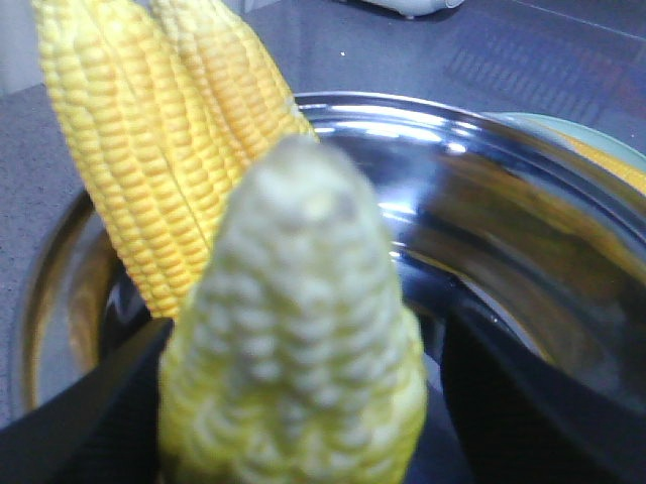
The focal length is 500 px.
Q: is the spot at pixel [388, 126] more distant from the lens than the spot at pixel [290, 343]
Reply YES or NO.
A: YES
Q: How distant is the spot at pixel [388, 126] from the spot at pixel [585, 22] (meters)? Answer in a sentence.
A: They're about 0.782 metres apart.
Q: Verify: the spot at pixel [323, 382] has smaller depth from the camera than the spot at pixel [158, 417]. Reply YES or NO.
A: YES
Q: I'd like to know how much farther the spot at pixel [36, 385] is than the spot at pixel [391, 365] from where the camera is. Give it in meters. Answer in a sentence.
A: The spot at pixel [36, 385] is farther by 0.054 metres.
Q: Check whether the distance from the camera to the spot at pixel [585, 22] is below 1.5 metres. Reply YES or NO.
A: YES
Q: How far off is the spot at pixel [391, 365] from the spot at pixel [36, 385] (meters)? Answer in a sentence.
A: My estimate is 0.104 metres.
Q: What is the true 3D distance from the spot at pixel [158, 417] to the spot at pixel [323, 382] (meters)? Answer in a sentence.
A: I'd say 0.046 metres.
